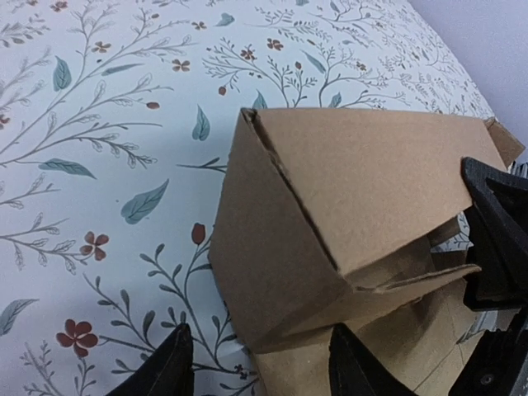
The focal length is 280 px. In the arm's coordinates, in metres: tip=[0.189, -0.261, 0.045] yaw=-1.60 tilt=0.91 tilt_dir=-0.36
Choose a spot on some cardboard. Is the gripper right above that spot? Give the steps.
Cardboard: pixel (336, 194)
Going straight down, the gripper lands at: (249, 336)
Offset right in the picture ≈ 0.002 m
Offset up in the picture ≈ 0.040 m
Picture right, in the arm's axes = (cos(yaw), sin(yaw)) = (cos(-1.60), sin(-1.60)) = (-0.029, -1.000)
Picture up, in the arm's axes = (-sin(yaw), cos(yaw)) = (1.000, -0.029)
Move = offset right * picture right + offset up * picture up = 0.002 * (-0.029, -1.000) + 0.040 * (1.000, -0.029) = (0.040, -0.003) m
Target = tip + move = (0.189, -0.261) + (0.040, -0.003) = (0.229, -0.264) m
Distance to move = sqrt(0.040^2 + (-0.003)^2) = 0.040 m
Lined up (within 0.02 m)? 0.040 >= 0.02, so no
